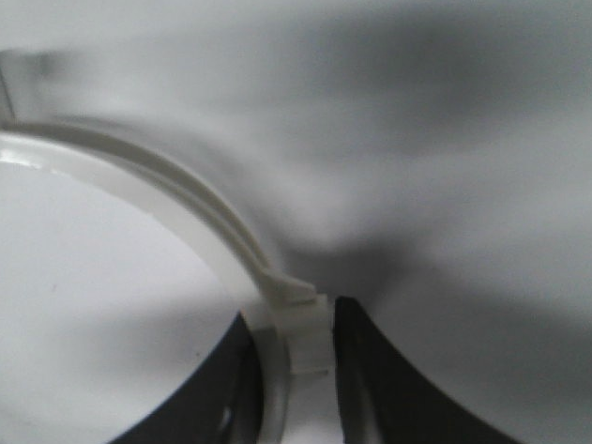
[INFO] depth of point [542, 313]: 5.0 in
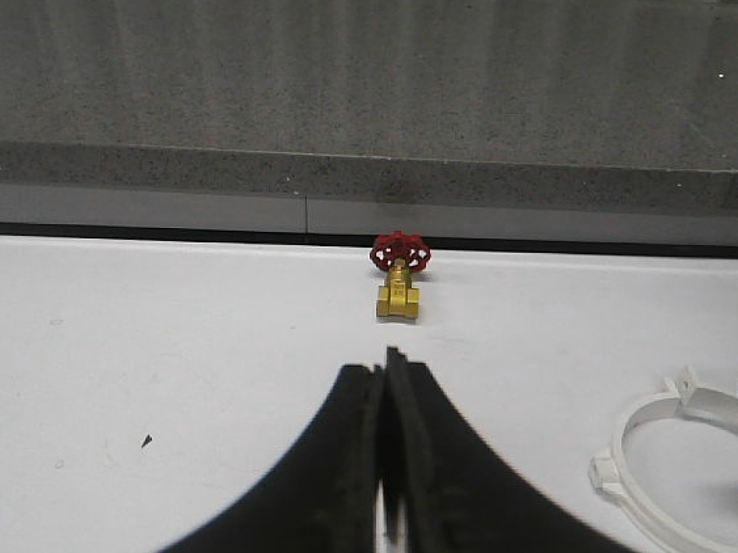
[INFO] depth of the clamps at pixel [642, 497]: 15.1 in
